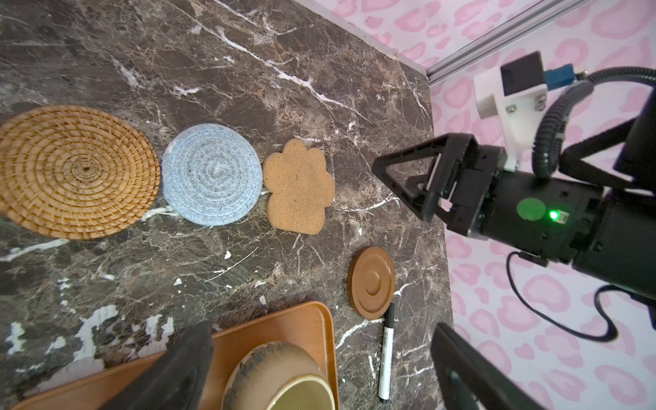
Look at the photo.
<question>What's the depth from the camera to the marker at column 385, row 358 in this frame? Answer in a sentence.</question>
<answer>The camera is separated from the marker at column 385, row 358 by 38.6 centimeters.</answer>
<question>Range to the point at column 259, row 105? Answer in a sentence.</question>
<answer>The point at column 259, row 105 is at a depth of 30.3 centimeters.</answer>
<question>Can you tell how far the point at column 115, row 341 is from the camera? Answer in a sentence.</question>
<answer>The image puts the point at column 115, row 341 at a depth of 20.1 centimeters.</answer>
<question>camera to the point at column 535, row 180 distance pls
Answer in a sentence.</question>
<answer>The camera is separated from the point at column 535, row 180 by 16.8 centimeters.</answer>
